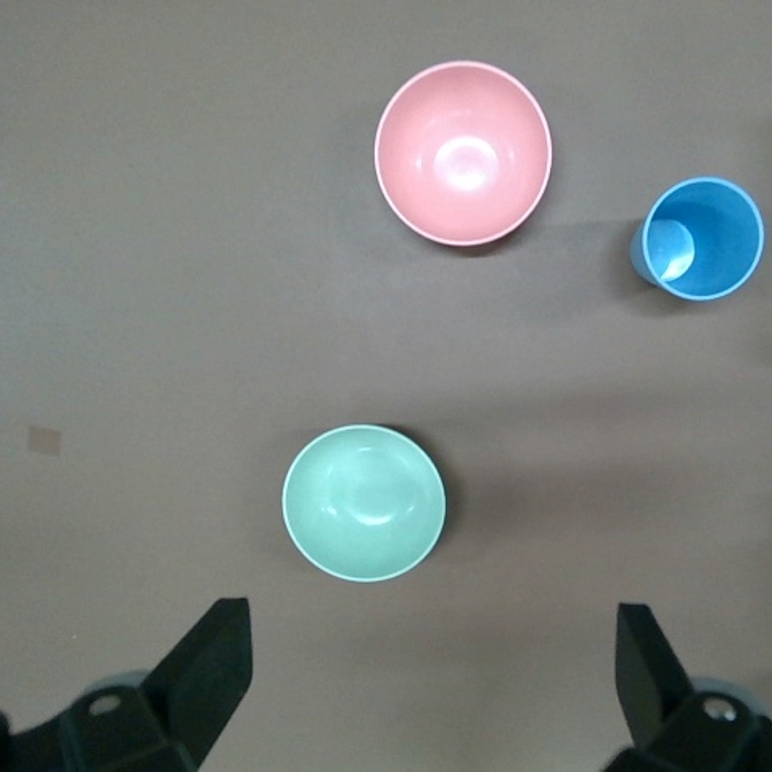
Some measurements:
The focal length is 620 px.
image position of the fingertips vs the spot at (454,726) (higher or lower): higher
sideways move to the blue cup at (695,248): 19.6 cm right
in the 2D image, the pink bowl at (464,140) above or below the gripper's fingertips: above
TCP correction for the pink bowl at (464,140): 0.1 cm right, then 22.1 cm up
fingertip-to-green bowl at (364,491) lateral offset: 8.9 cm left
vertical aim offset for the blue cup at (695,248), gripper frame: 13.5 cm up
